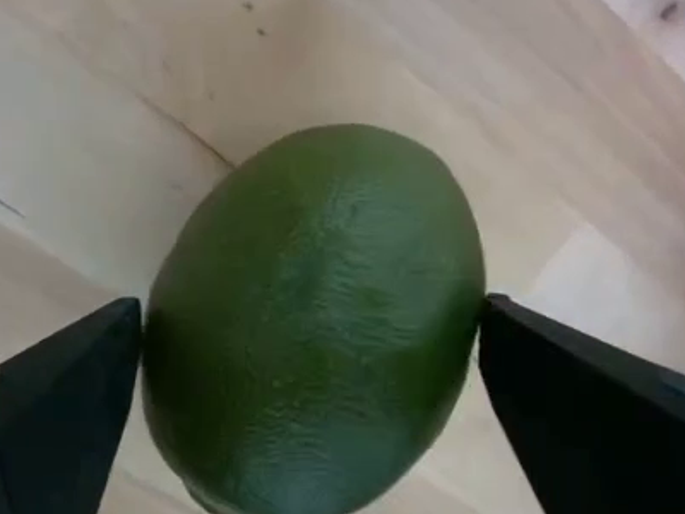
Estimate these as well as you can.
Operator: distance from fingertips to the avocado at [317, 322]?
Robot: about 0.013m
